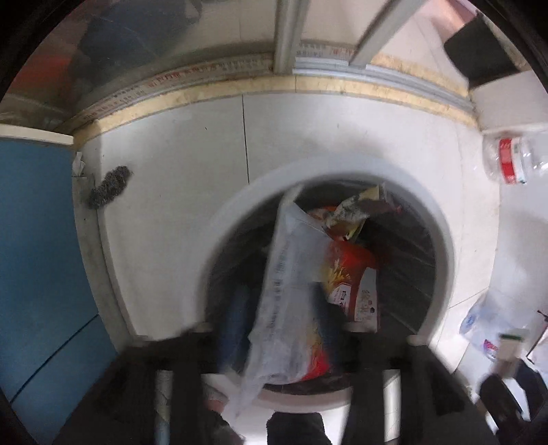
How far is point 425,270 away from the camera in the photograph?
18.2 centimetres

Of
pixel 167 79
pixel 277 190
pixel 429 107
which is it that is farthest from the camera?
pixel 429 107

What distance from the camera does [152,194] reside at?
1.337ft

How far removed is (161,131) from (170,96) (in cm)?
8.9

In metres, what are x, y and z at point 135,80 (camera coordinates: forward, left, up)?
(0.291, 0.309, 0.339)

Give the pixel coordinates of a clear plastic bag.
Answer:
[291,291]

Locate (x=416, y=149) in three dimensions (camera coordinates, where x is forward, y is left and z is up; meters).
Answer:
(0.406, -0.353, 0.209)

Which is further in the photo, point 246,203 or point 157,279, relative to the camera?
point 157,279

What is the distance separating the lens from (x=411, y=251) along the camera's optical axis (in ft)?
0.660

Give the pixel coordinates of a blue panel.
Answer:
(38, 240)

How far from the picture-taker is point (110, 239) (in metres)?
0.414

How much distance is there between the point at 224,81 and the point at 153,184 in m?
0.280

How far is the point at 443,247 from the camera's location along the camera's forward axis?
155mm

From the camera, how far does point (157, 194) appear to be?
409 millimetres

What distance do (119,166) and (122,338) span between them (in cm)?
41.3

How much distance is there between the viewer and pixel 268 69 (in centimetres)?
34.7

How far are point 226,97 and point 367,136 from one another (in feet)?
1.054

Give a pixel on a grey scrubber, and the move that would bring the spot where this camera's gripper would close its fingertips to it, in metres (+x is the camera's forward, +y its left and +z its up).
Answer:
(110, 187), offset (0.252, 0.399, 0.146)

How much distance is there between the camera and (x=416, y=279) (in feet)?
0.633

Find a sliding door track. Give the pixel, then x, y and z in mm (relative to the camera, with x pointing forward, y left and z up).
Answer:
[326, 68], at (357, -118, 374)

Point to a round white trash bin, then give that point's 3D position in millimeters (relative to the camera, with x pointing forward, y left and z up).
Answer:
[236,205], at (162, 30, 21)

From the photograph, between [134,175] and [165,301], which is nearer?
[134,175]
